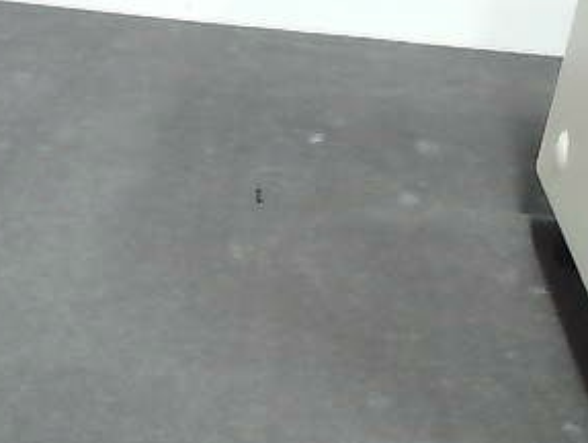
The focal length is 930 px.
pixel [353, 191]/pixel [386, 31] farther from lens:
Pixel [386, 31].
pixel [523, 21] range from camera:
69cm.
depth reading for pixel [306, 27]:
69cm.
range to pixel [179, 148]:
51cm.
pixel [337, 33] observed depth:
70cm.
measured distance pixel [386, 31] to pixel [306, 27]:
6cm.
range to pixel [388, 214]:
46cm.
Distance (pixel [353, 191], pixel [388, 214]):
3cm.
